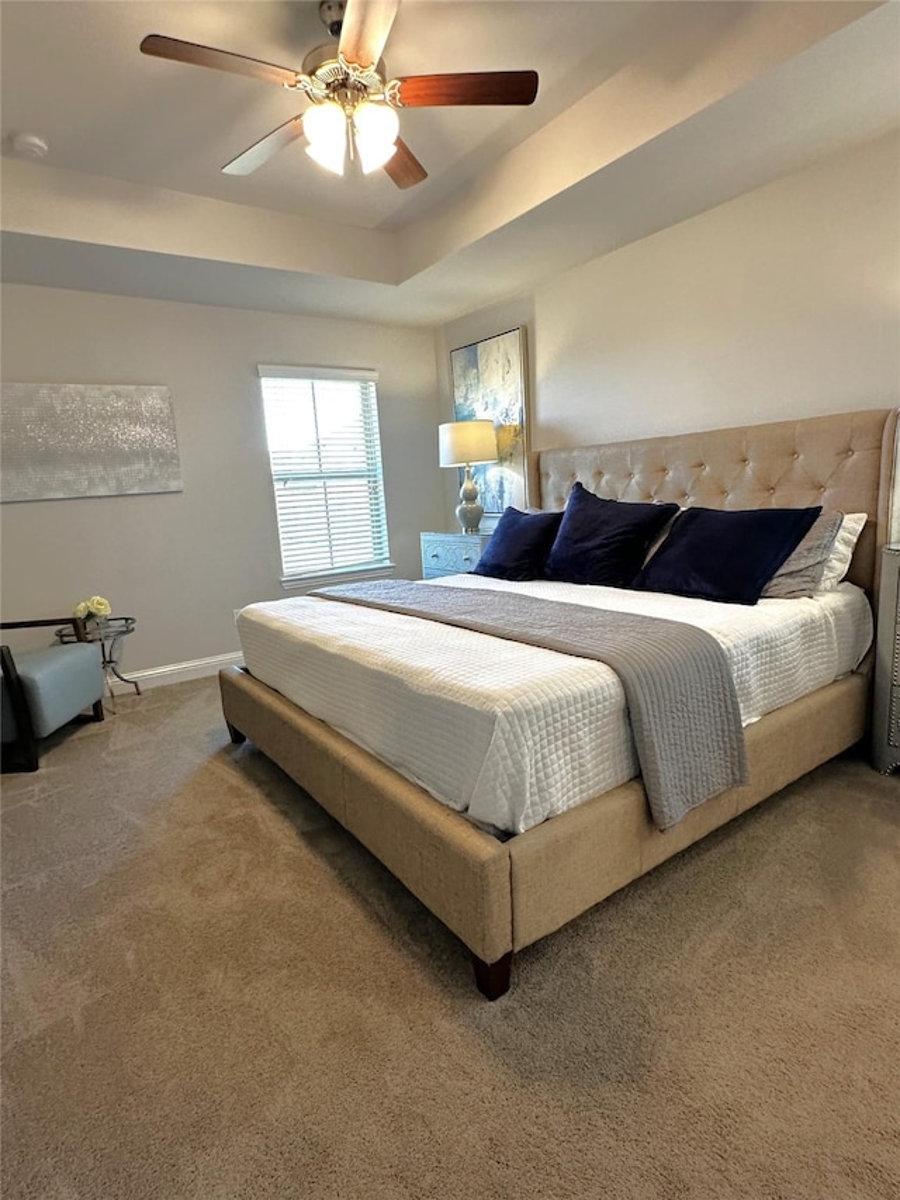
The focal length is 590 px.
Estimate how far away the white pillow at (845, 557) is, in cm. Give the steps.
Edge pixels: (856, 513), (825, 592)
Physical size ≈ 34.2 cm
Size in the image = √((856 − 825)² + (592 − 513)²) = 85 px
Depth = focal length × physical size / size in the image = 590 × 34.2 / 85 = 237.4 cm
